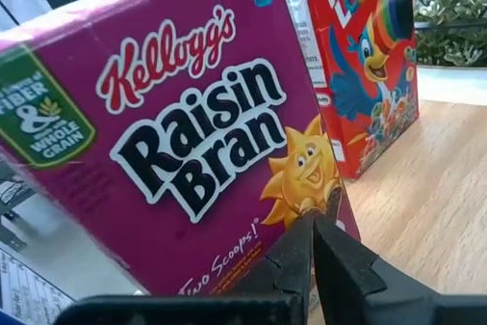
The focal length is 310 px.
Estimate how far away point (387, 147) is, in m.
0.186
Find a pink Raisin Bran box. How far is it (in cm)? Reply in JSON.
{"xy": [143, 100], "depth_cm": 7.2}
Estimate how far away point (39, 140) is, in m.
0.061
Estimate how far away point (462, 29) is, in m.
0.219
